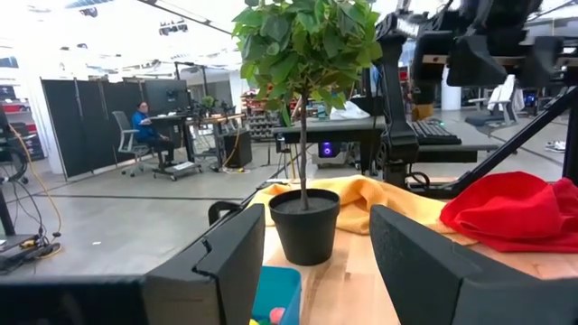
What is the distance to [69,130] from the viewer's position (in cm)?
425.5

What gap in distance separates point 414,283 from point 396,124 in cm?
65.8

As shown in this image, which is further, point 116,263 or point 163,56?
point 163,56

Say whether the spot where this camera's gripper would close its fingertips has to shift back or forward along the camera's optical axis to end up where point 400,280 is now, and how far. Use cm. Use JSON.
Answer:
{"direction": "back", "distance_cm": 2.8}

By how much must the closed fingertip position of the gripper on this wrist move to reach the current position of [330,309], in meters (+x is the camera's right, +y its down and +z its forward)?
(0.043, 0.181, 0.296)

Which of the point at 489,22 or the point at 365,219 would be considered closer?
the point at 489,22

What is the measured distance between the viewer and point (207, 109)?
4.834m

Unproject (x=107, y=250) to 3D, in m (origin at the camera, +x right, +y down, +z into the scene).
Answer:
(-1.447, 0.671, 2.282)

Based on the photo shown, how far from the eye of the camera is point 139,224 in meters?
2.698

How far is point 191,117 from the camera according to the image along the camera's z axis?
4501 mm

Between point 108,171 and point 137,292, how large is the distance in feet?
18.363

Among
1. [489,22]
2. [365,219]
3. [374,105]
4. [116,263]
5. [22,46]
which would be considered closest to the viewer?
[489,22]

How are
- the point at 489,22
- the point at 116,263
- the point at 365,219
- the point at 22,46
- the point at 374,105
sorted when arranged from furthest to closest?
1. the point at 22,46
2. the point at 116,263
3. the point at 374,105
4. the point at 365,219
5. the point at 489,22

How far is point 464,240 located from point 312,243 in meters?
0.279

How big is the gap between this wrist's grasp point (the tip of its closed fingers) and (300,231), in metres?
0.390

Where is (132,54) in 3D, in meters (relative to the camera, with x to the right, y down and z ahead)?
(-2.748, -1.912, 5.002)

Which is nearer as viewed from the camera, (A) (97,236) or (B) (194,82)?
(A) (97,236)

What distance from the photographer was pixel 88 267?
2065mm

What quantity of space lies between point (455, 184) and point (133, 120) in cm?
489.2

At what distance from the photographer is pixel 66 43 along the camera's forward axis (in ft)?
14.769

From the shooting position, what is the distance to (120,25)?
4811 millimetres

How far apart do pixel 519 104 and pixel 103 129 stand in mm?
6033

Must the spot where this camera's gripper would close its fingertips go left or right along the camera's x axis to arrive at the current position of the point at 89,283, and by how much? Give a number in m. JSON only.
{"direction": "left", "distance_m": 0.034}

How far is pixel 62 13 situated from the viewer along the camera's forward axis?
14.420ft

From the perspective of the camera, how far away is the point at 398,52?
65.8 cm

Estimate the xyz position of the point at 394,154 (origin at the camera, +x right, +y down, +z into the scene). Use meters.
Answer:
(0.249, -0.026, 0.708)

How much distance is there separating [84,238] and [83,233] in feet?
0.435
